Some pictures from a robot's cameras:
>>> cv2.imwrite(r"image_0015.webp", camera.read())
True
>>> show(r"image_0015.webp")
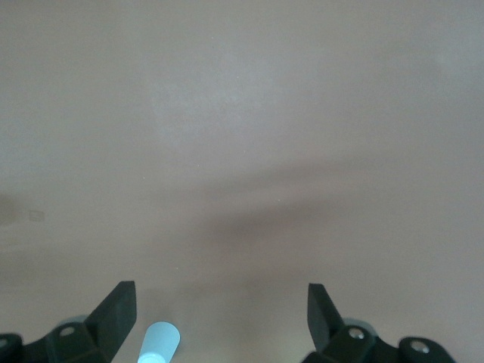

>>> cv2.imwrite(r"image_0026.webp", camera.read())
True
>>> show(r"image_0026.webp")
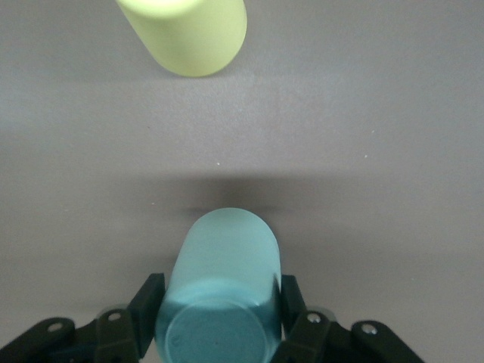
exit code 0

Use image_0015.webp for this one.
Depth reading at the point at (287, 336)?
Roughly 64.2 centimeters
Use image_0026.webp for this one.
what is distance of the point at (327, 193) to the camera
Roughly 22.0 centimeters
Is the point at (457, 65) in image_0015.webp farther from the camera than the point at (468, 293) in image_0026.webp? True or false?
True
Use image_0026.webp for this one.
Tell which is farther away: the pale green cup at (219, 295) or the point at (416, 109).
The point at (416, 109)
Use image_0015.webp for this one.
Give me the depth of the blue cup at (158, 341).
Roughly 57.8 centimeters
